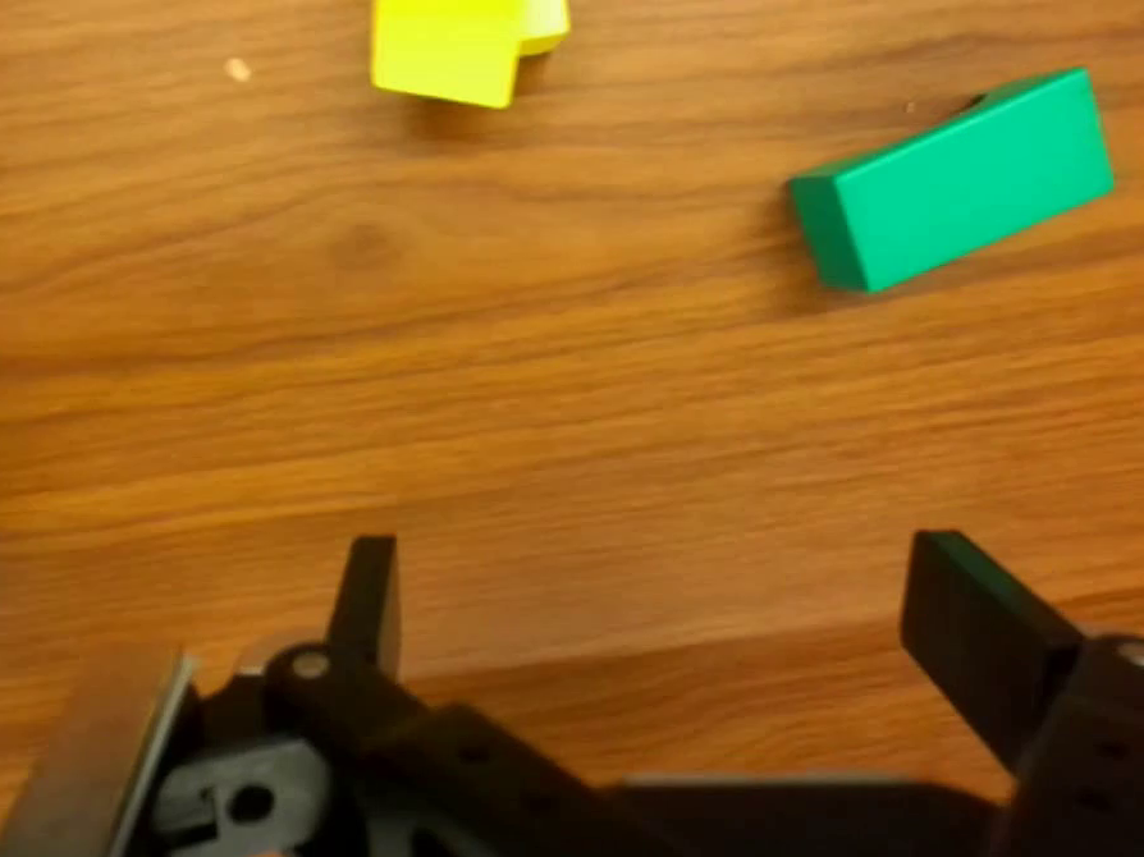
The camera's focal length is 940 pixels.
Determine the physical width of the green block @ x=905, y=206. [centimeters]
2.9 centimeters
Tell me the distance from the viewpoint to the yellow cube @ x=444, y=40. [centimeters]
20.0 centimeters
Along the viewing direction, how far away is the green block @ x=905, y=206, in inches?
8.4 inches
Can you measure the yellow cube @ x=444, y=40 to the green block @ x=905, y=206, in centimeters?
10.9 centimeters
